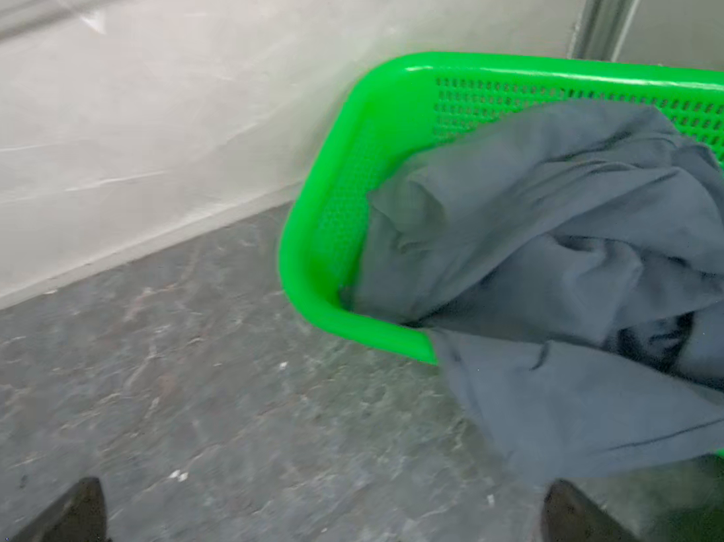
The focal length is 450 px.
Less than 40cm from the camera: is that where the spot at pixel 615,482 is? Yes.
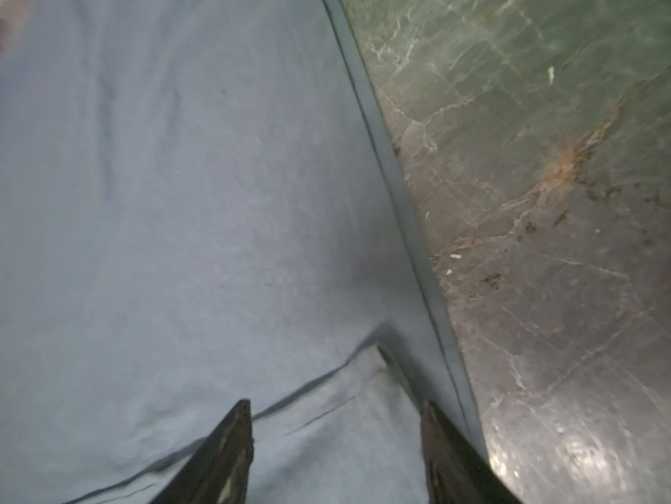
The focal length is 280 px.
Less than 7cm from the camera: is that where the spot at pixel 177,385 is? No.
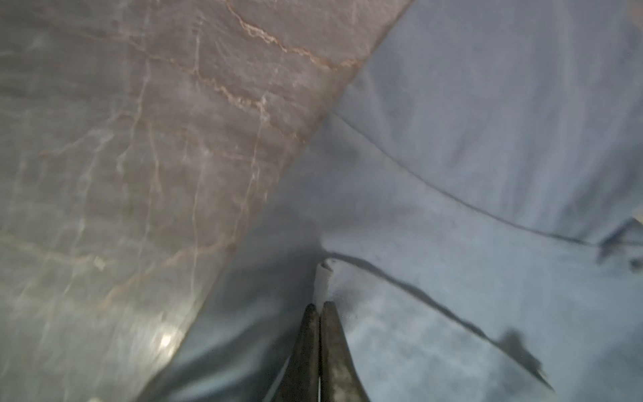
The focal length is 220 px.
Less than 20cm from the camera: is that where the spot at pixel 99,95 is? Yes.
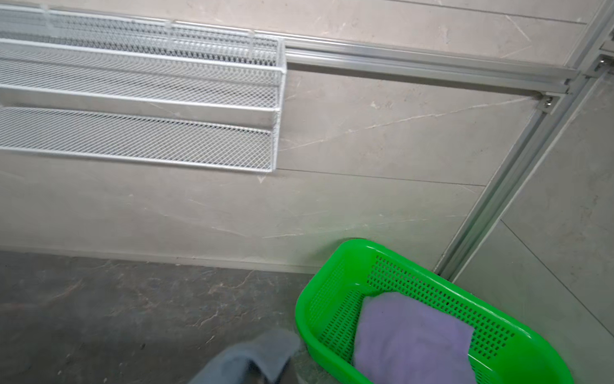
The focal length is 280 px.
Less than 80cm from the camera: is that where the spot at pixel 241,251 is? Yes.
